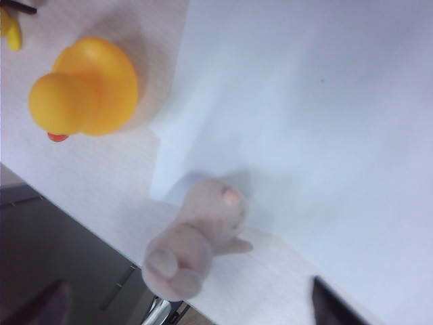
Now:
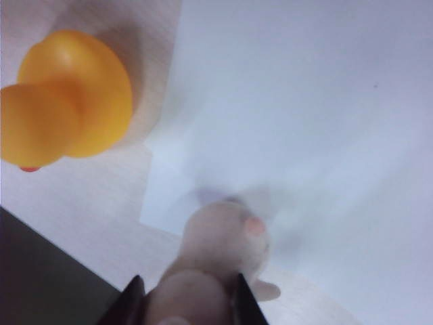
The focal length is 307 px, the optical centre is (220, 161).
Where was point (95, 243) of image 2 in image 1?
[102, 212]
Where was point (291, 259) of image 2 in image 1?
[263, 221]
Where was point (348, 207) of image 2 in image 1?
[306, 176]
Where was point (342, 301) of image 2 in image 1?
[304, 257]
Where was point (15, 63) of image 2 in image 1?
[46, 64]
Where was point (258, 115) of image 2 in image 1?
[234, 104]
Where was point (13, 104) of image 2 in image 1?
[53, 85]
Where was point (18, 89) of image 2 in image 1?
[56, 75]
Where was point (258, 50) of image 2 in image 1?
[234, 55]
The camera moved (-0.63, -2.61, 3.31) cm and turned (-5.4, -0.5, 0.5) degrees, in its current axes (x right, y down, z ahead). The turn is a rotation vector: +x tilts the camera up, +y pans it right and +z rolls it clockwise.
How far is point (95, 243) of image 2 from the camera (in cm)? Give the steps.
Match in image 1: (102, 212)
Lens distortion: small
Corrected for the turn = (102, 212) rotated by (5.4, 0.5, -0.5) degrees = (107, 184)
Shift in y = 184 − 243 = -59 px
Pixels from centre = 184 − 161 = 23 px
Depth = (focal length × move down − pixels from centre × move ahead) / shift = (307 × (-2.61) − 23 × 3.31) / (-59) = (-801.27 − 76.13) / (-59) = -877.4 / (-59) = 14.9 cm
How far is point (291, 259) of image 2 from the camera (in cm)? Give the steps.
Match in image 1: (263, 221)
Lens distortion: small
Corrected for the turn = (263, 221) rotated by (5.4, 0.5, -0.5) degrees = (266, 191)
Shift in y = 191 − 259 = -68 px
Pixels from centre = 191 − 161 = 30 px
Depth = (focal length × move down − pixels from centre × move ahead) / shift = (307 × (-2.61) − 30 × 3.31) / (-68) = (-801.27 − 99.3) / (-68) = -900.57 / (-68) = 13.2 cm
